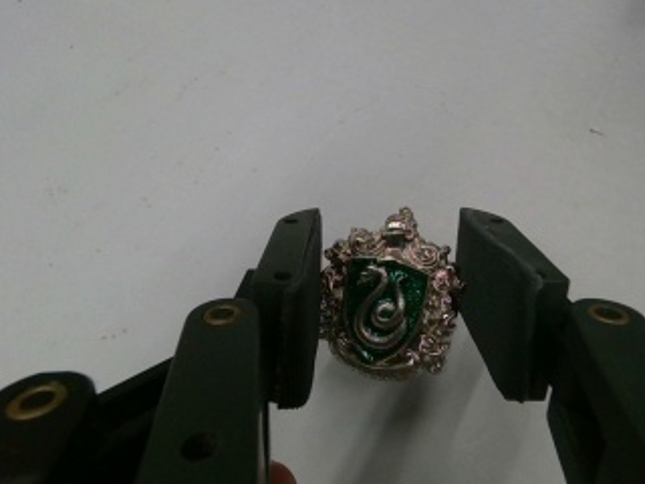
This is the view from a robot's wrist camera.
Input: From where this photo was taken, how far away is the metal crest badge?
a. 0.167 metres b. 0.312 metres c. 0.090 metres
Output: c. 0.090 metres
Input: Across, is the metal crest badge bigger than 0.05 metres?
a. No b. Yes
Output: a. No
